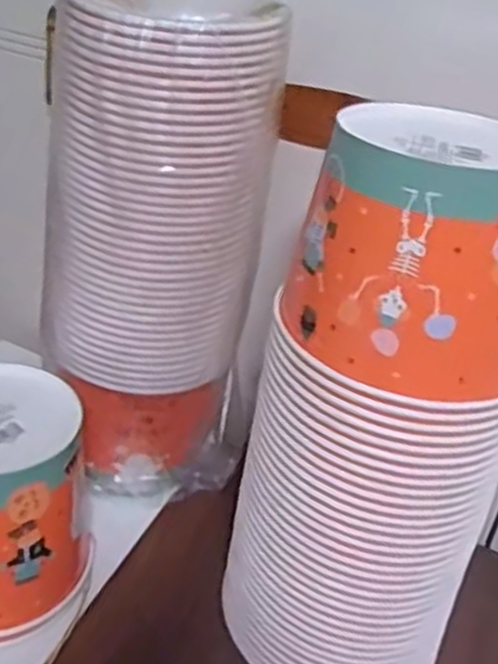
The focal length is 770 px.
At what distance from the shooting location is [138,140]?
515mm

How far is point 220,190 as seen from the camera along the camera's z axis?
56.0 cm

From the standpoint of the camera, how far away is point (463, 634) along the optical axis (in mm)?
662

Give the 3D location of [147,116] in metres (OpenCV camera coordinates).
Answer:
(-0.068, -0.145, 0.502)

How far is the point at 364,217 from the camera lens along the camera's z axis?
17.08 inches

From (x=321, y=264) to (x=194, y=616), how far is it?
32.5 centimetres

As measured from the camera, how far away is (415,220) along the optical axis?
1.369 ft

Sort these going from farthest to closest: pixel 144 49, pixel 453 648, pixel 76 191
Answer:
pixel 453 648 > pixel 76 191 > pixel 144 49

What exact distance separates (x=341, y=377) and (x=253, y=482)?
130 millimetres

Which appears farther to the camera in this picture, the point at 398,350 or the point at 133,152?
the point at 133,152

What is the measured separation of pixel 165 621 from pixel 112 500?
12.5 centimetres

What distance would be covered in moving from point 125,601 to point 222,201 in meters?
0.33

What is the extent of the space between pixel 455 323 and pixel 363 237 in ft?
0.22

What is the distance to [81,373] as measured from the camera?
25.50 inches

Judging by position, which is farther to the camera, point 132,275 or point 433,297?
point 132,275

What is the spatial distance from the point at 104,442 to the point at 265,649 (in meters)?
0.20

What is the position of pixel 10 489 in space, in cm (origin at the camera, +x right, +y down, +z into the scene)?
(-16.4, 10.7, 53.1)

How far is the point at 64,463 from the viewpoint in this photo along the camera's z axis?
558mm

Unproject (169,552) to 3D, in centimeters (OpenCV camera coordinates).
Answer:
(-7.0, 18.6, 68.7)

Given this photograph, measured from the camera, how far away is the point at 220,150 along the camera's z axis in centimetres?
54.1

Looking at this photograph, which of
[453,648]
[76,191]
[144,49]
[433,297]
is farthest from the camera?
[453,648]

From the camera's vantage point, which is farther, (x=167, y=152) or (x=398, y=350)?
(x=167, y=152)

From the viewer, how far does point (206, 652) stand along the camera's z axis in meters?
0.61
